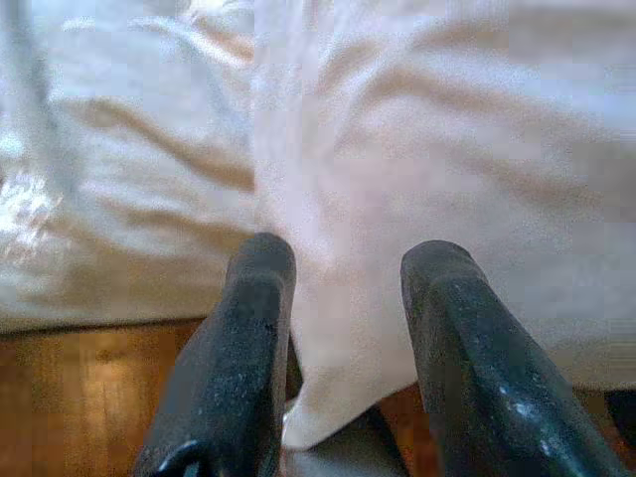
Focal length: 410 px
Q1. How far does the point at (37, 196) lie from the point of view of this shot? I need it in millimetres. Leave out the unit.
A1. 248

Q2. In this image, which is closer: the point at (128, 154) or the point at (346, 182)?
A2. point at (346, 182)

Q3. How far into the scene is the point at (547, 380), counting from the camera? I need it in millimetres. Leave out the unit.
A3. 58

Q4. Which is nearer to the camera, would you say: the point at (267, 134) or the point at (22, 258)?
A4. point at (267, 134)

